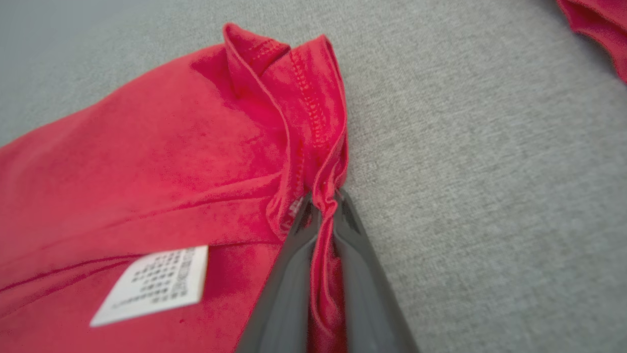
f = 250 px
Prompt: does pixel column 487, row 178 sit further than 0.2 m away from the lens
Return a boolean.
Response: False

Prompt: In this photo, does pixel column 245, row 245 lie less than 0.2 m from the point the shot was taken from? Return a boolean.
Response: True

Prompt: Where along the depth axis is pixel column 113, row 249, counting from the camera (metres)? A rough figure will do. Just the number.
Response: 0.10

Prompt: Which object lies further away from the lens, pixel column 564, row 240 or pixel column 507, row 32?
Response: pixel column 507, row 32

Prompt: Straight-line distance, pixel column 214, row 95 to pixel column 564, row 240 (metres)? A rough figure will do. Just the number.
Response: 0.14

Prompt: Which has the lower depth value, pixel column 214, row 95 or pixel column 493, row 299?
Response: pixel column 493, row 299

